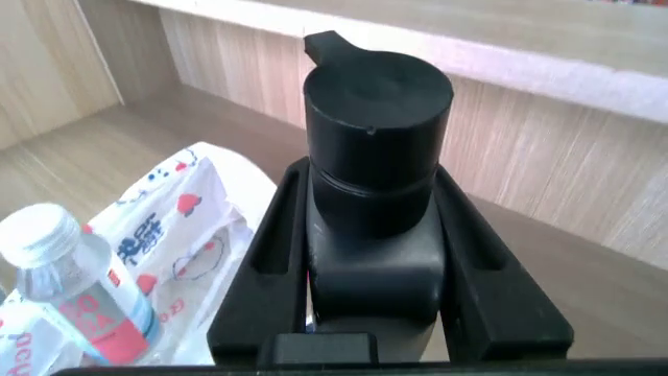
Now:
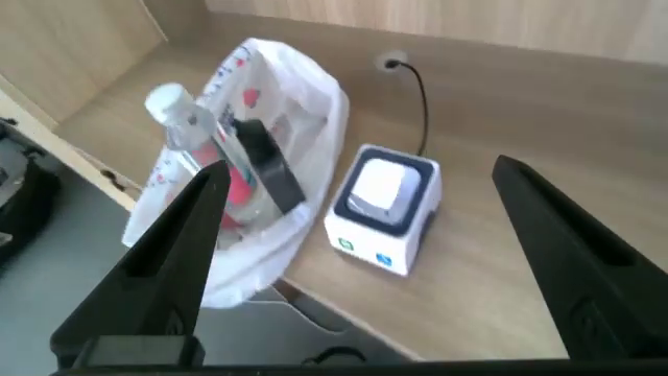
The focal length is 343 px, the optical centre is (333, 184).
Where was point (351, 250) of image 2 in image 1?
out of view
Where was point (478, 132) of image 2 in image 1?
hidden
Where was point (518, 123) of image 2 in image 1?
hidden
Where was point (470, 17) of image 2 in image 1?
[450, 161]
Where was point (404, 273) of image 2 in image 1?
out of view
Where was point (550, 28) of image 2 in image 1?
[532, 194]
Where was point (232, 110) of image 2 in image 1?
[157, 219]
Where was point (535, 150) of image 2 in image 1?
hidden
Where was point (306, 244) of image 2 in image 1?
out of view
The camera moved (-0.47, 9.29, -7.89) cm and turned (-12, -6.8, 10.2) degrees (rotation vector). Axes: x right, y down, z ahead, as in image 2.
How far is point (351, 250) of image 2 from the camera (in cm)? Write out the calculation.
Same point in image 1: out of view, so can't triangulate
Estimated depth ~ 36.0 cm
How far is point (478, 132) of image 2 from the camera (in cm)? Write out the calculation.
Same point in image 1: hidden, so can't triangulate
Estimated depth ~ 45.8 cm
